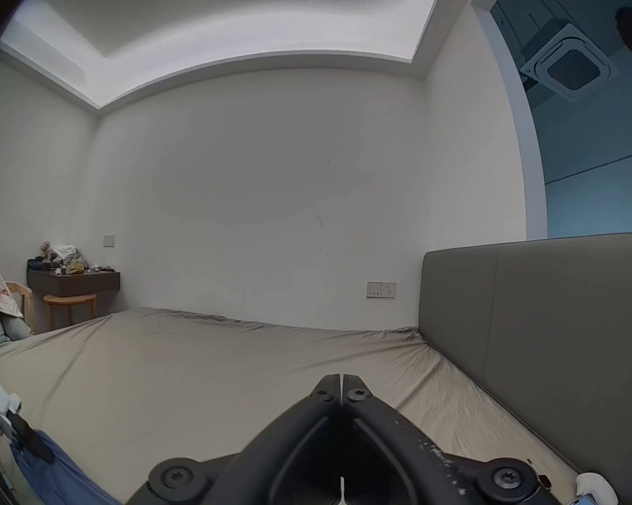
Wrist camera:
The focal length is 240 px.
Q: Camera-to-point at <453, 207> range?
Options: 1.07 metres | 0.38 metres | 0.64 metres
A: 1.07 metres
Q: How do the point at <404, 112> and the point at <468, 99> compare, which is closer to the camera?
Options: the point at <468, 99> | the point at <404, 112>
A: the point at <468, 99>
Q: For this image, is the point at <318, 327> less than 0.61 metres away from the camera?
Options: No | Yes
A: No
Q: Depth estimate for the point at <161, 193>, please.
Options: 2.63 metres | 1.54 metres | 4.51 metres
A: 1.54 metres
Q: Distance from the point at <468, 99> to the point at <318, 327>?
Options: 0.26 metres | 0.85 metres | 1.52 metres | 0.47 metres
A: 1.52 metres
Q: Work out how far the point at <161, 193> is from the point at <404, 112>.
Options: 6.62 metres | 1.83 metres | 0.96 metres | 3.48 metres
A: 1.83 metres
